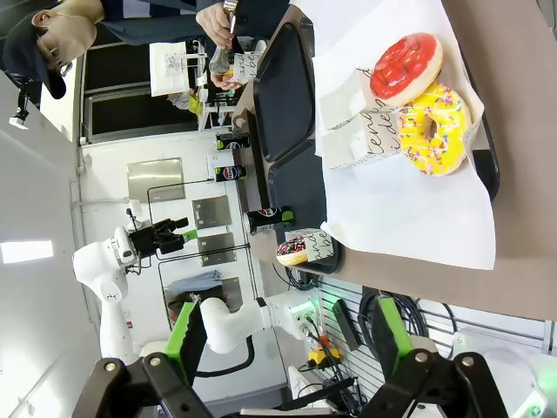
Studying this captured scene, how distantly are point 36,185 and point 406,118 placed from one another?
2.552 m

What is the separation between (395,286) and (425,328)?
227 mm

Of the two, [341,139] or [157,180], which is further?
[157,180]

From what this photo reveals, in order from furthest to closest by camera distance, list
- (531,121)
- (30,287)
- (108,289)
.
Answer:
(30,287) > (108,289) > (531,121)

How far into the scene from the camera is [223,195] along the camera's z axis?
328.1 cm

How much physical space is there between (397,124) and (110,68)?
3.862 metres

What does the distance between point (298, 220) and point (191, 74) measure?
6.481 feet

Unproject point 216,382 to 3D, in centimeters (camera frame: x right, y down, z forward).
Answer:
(-64.1, 170.6, 286.0)

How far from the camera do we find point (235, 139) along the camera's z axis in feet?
3.207

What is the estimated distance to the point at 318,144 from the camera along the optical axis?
0.498 m

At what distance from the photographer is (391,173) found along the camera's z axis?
38.7cm

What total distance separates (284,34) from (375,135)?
0.442 meters

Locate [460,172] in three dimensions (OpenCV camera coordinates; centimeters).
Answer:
(18.2, -4.2, 27.7)

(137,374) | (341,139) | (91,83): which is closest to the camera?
(137,374)

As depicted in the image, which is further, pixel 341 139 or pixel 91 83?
pixel 91 83

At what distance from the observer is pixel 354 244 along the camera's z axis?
1.431 feet

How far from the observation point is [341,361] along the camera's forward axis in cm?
93.9

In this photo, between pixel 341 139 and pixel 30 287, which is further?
pixel 30 287

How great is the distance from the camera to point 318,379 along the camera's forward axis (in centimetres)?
111.2

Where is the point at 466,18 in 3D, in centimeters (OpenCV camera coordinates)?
(19.0, -19.9, 23.3)

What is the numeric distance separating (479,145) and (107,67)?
3.982 m

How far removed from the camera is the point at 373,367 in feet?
2.503

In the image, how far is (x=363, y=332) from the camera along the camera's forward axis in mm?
776
